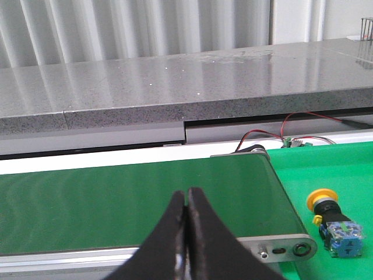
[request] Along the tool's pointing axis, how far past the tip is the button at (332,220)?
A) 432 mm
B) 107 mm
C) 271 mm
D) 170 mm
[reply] D
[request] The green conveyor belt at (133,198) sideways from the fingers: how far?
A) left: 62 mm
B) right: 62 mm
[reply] A
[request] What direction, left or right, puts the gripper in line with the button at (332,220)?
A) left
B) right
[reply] B
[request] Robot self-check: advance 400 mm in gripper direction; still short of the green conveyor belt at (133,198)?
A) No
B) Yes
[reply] A
